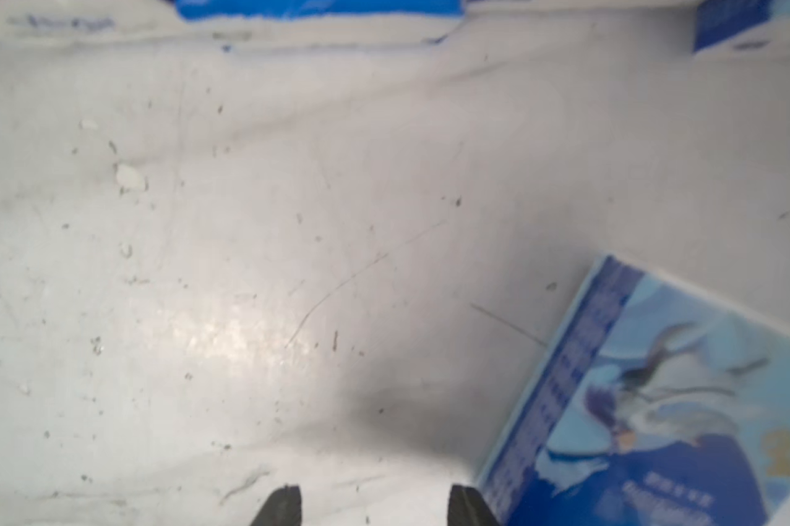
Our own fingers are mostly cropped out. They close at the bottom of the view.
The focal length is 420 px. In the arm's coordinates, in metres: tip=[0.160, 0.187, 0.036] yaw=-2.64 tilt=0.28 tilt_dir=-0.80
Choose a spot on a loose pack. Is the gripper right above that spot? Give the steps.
Loose pack: pixel (664, 449)
Going straight down, the gripper lands at: (385, 441)
Offset right in the image ~ 0.059 m
Offset up in the image ~ 0.020 m
Image right, in the arm's axes = (cos(yaw), sin(yaw)) = (cos(-2.64), sin(-2.64)) = (-0.877, -0.481)
Image up, in the arm's axes = (-sin(yaw), cos(yaw)) = (0.481, -0.877)
Move = offset right * image right + offset up * image up = 0.059 * (-0.877, -0.481) + 0.020 * (0.481, -0.877) = (-0.042, -0.046) m
New position = tip + move = (0.160, 0.187) + (-0.042, -0.046) = (0.118, 0.141) m
Length of the move = sqrt((-0.042)**2 + (-0.046)**2) = 0.062 m
Lined up (within 0.02 m)? 0.062 >= 0.02, so no
